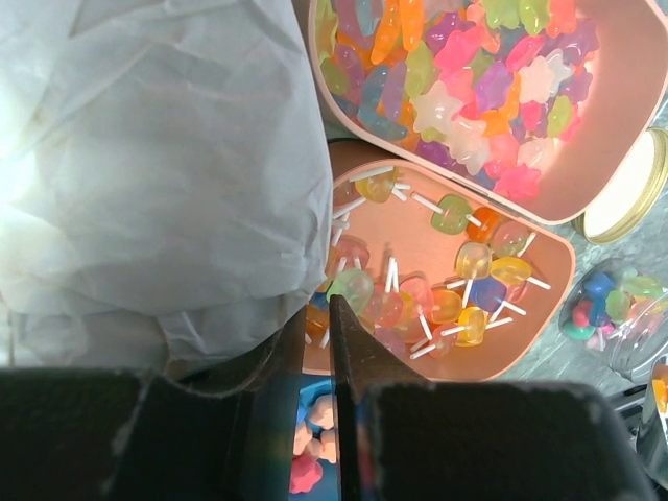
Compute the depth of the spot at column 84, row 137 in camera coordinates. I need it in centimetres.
7.6 cm, roughly.
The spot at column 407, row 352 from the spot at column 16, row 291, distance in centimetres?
About 19.3 cm apart.
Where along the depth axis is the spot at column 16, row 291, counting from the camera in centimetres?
About 8.0 cm from the camera.
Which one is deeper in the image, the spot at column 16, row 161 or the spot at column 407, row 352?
The spot at column 407, row 352 is further.
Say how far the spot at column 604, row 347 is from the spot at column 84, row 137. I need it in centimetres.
37.2 cm
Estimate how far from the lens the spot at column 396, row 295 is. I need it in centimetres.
That's 22.2 cm.
